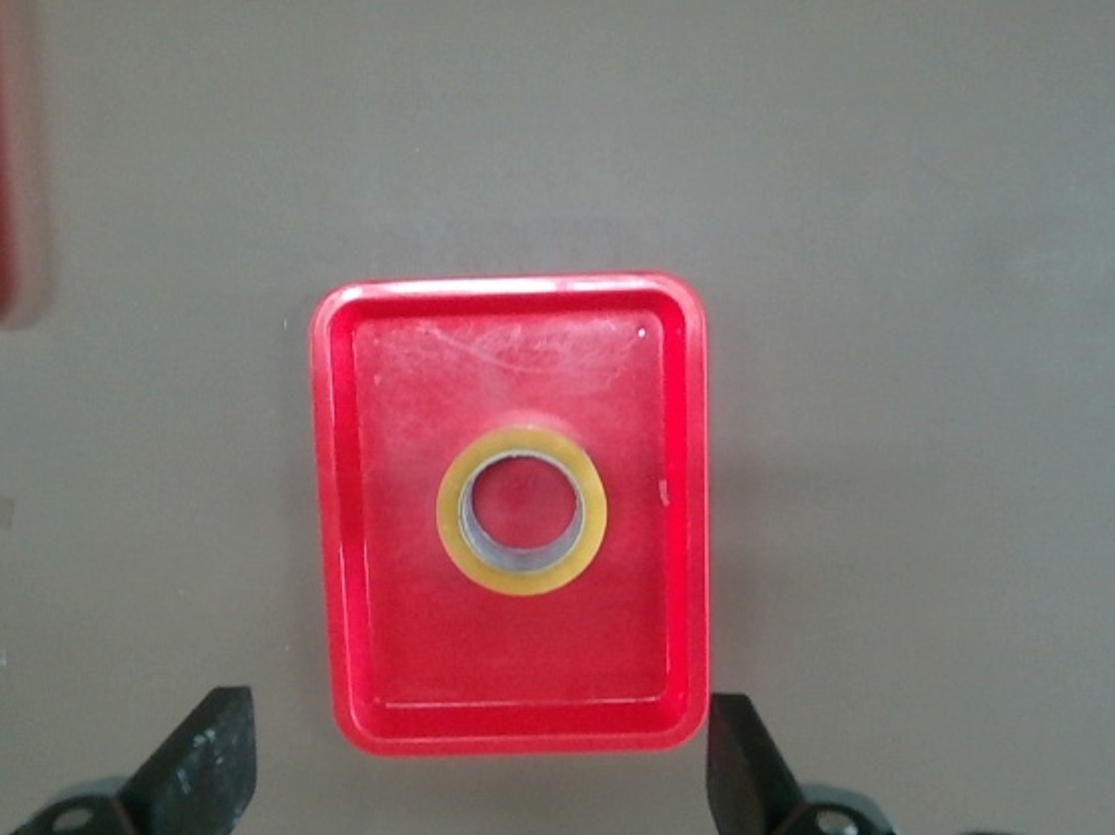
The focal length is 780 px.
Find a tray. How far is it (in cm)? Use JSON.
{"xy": [345, 525], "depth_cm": 54.2}
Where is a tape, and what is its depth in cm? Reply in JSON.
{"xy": [521, 509], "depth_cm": 55.9}
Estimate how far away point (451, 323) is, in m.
0.545
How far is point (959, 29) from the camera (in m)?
0.518
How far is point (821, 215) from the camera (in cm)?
53.2
